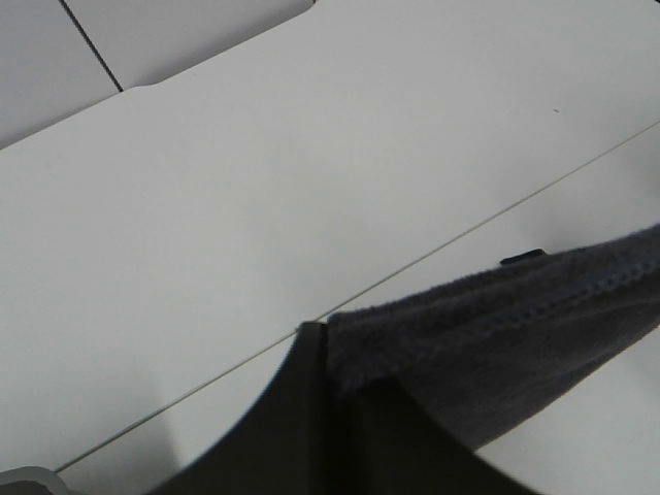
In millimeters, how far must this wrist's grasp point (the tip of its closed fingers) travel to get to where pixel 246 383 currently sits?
502

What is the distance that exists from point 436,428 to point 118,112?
95.1 cm

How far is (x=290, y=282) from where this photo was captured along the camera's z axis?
0.653 meters

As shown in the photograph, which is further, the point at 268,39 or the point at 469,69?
the point at 268,39

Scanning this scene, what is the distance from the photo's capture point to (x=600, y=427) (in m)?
0.498

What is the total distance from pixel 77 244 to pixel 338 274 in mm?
399

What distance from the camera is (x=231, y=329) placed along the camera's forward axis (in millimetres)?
631

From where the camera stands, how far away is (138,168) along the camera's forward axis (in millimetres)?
821

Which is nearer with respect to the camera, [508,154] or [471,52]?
[508,154]

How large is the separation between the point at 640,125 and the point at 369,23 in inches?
18.66

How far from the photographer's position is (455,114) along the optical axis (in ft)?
2.487

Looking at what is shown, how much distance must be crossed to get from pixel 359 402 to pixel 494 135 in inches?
27.50

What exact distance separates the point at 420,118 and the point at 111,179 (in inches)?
19.51

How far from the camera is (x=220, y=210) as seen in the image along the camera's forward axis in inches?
29.20

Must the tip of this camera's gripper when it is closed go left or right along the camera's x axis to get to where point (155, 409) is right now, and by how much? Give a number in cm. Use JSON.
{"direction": "left", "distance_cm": 20.0}

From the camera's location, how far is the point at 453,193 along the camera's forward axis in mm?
682

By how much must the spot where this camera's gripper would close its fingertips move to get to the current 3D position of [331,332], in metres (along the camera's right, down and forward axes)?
(0.001, -0.009, -0.012)

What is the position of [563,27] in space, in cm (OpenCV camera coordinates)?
(37.5, -31.5, 81.8)

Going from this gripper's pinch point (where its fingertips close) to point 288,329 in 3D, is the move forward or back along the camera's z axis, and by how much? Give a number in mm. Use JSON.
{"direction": "forward", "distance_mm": 496}

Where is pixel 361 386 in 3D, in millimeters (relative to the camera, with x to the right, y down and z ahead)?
(6, 28, 88)

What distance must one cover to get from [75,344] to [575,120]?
2.405ft

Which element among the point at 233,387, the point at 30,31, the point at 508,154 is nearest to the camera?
the point at 233,387

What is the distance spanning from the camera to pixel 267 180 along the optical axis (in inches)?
29.76

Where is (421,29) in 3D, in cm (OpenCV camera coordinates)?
(16.1, -33.7, 88.3)

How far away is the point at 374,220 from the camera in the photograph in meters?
0.682

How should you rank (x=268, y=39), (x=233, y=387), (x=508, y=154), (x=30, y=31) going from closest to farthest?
(x=233, y=387) < (x=508, y=154) < (x=30, y=31) < (x=268, y=39)

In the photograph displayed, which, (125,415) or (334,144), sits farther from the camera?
(334,144)
